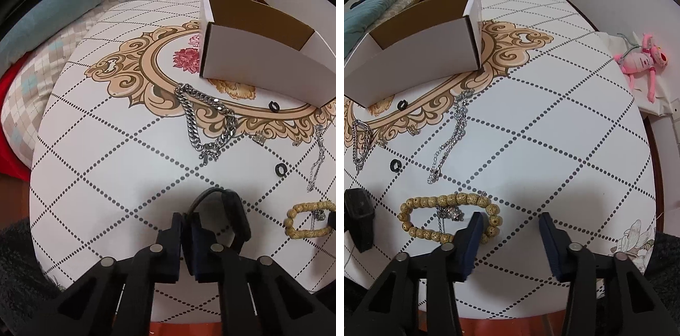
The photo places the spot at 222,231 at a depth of 4.7 inches.
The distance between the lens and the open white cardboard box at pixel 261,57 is 3.8 inches.
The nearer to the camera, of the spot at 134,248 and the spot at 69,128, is the spot at 134,248.
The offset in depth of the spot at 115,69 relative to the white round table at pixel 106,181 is 0.8 inches.
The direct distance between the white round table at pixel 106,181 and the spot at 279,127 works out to 7.0 inches.
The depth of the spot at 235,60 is 4.4 inches.
